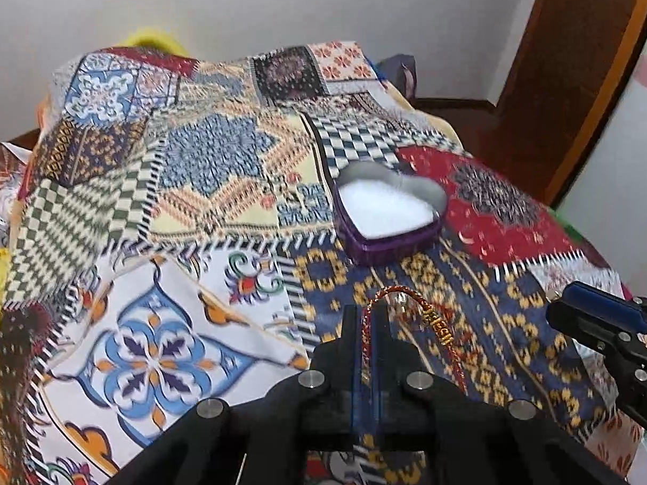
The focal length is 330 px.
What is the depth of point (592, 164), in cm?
100.4
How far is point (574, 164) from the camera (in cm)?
104.1
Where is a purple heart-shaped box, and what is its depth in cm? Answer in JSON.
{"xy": [365, 251], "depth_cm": 24.5}
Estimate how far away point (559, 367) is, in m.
0.20
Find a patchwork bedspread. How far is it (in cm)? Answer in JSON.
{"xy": [181, 268], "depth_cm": 20.9}
